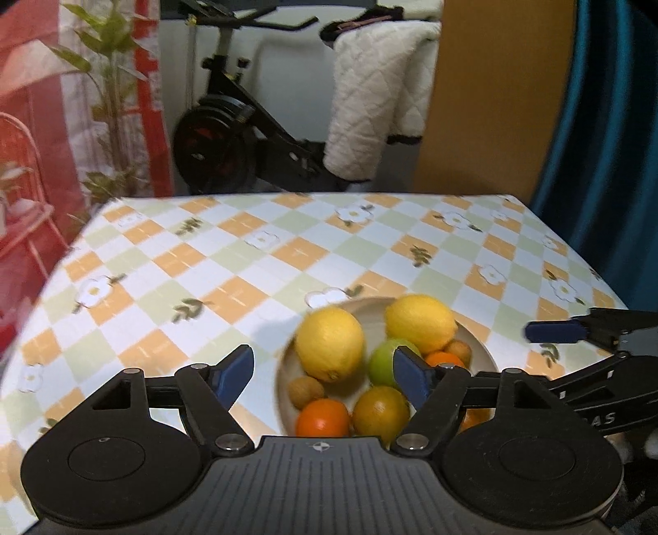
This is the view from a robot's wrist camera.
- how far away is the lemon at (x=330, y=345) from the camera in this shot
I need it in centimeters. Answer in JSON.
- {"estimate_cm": 22.4}
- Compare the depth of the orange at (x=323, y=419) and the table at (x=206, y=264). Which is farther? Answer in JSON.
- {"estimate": "table"}
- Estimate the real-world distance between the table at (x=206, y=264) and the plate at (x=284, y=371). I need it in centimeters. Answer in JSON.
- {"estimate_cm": 19.5}
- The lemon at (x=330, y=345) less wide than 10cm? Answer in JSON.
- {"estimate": true}
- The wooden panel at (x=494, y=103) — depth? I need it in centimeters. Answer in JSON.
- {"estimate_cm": 53.2}
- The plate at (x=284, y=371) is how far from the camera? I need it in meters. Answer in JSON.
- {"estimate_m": 0.239}
